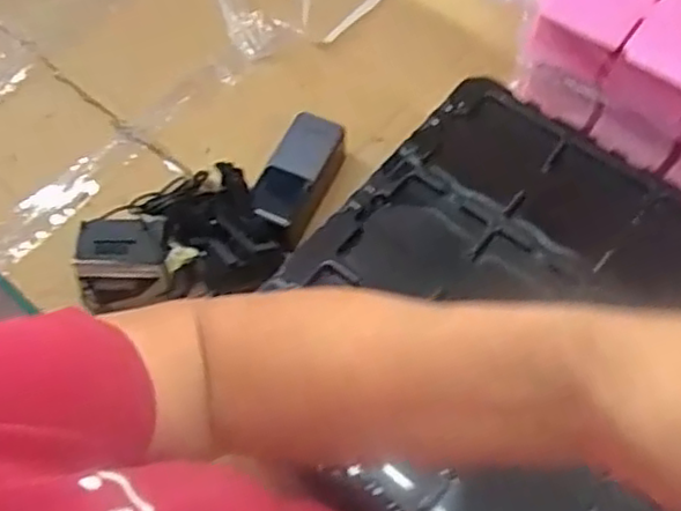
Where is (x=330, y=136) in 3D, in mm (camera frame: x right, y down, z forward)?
(-10, -117, 719)

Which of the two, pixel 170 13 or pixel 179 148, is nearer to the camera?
pixel 179 148

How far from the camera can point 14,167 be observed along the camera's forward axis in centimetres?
79.5

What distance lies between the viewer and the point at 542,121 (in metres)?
0.605

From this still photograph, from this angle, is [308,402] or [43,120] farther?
[43,120]

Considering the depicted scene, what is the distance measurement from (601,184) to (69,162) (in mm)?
543

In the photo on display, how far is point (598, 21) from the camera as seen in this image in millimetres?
588

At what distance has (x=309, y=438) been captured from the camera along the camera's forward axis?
315 millimetres

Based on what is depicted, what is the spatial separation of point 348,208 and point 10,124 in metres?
0.442

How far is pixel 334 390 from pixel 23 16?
763mm

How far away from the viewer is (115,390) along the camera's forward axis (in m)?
0.304

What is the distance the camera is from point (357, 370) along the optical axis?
0.299m

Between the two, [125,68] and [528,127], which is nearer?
[528,127]

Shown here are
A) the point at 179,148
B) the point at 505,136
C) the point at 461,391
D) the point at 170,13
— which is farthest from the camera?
the point at 170,13

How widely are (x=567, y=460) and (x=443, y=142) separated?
15.35 inches

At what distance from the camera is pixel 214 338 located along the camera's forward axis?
33.2 cm

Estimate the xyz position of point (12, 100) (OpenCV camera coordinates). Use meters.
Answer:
(-0.357, -0.170, 0.811)

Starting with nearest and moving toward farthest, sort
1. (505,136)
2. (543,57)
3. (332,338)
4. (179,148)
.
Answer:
(332,338) → (505,136) → (543,57) → (179,148)

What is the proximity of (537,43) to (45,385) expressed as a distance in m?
0.529

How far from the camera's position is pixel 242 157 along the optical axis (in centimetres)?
77.5

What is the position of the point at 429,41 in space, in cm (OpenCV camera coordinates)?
(10.5, -25.2, 84.7)

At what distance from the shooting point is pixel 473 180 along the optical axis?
58.7 cm

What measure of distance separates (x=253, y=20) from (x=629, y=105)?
43.2cm
